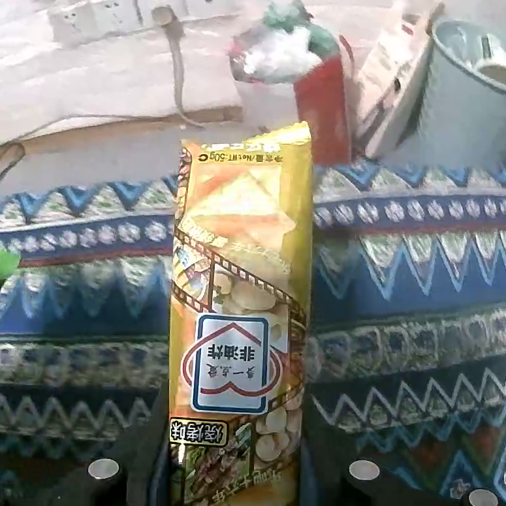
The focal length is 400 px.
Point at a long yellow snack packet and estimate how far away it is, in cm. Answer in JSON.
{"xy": [245, 196], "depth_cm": 10.9}
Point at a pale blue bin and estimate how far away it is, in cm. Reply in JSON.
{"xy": [474, 120], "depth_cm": 54.4}
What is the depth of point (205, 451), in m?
0.089
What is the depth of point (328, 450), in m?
0.084
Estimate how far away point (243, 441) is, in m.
0.089
